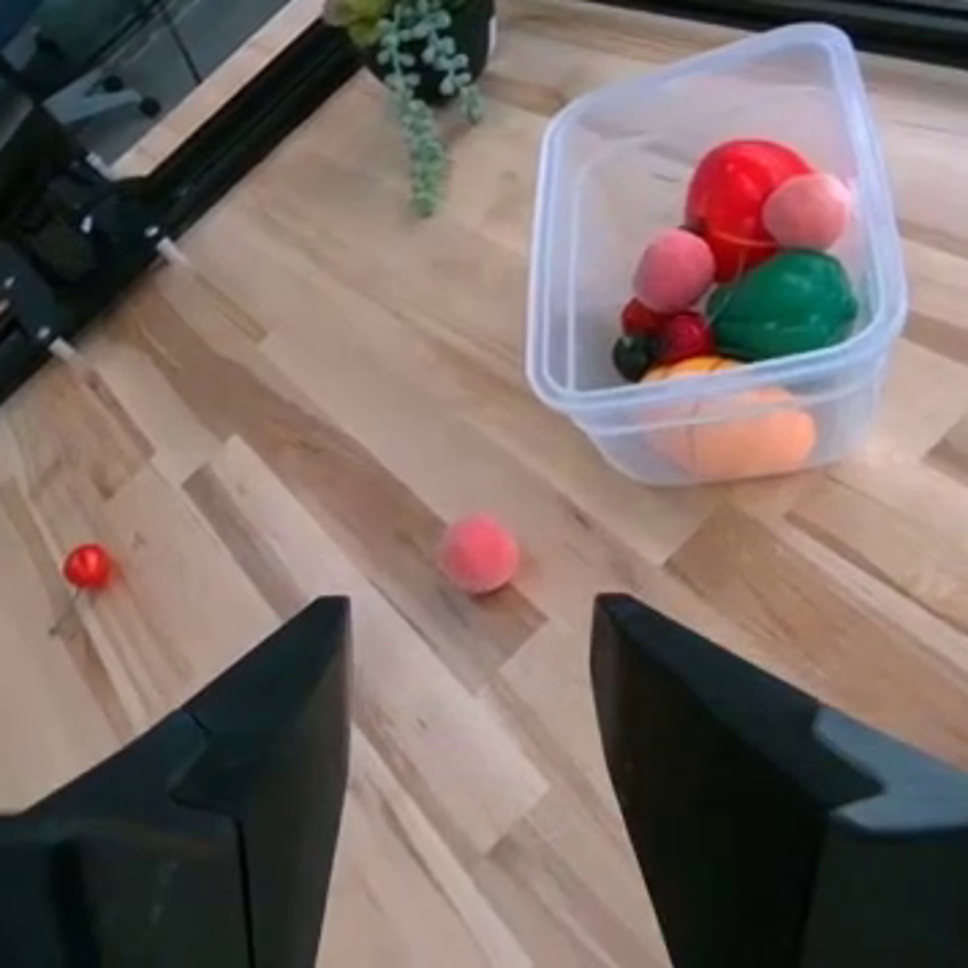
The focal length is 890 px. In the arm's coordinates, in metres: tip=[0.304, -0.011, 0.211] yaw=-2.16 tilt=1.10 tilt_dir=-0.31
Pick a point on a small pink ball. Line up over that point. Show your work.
Small pink ball: pixel (808, 208)
Going straight down, the gripper lands at: (794, 946)
Offset right in the picture ≈ 0.077 m
Offset up in the picture ≈ 0.232 m
Picture right, in the arm's axes = (cos(yaw), sin(yaw)) = (cos(-2.16), sin(-2.16)) = (-0.556, -0.831)
Picture up, in the arm's axes = (-sin(yaw), cos(yaw)) = (0.831, -0.556)
Move = offset right × picture right + offset up × picture up = 0.077 × (-0.556, -0.831) + 0.232 × (0.831, -0.556) = (0.150, -0.193) m
Target = tip + move = (0.304, -0.011) + (0.150, -0.193) = (0.454, -0.204) m
Distance to move = √(0.150² + (-0.193)²) = 0.244 m
Lined up before the move (within 0.02 m)? 0.244 ≥ 0.02, so no
